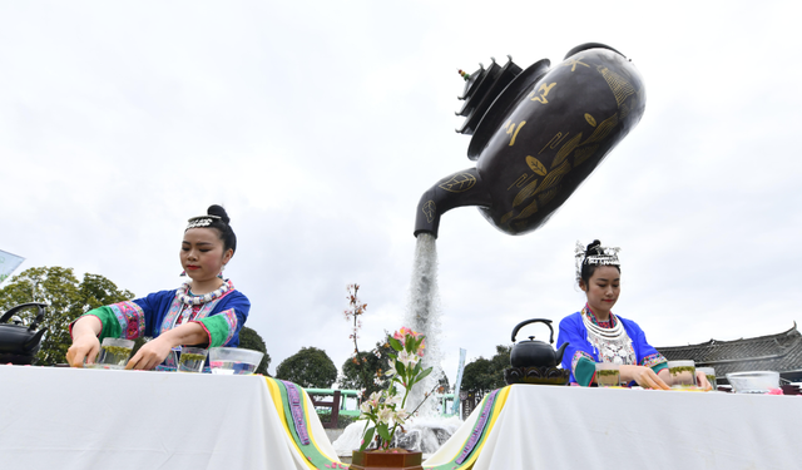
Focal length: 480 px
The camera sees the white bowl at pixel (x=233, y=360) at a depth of 149 cm.
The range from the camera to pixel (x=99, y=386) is 120 cm.
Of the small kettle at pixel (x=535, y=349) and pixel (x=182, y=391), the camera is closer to pixel (x=182, y=391).
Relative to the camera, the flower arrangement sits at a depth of 160 cm.
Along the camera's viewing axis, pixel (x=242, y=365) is 150 cm out.
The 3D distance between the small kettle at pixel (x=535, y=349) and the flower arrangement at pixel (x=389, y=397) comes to 53 cm.
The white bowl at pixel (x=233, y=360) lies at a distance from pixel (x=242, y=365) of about 3 cm.
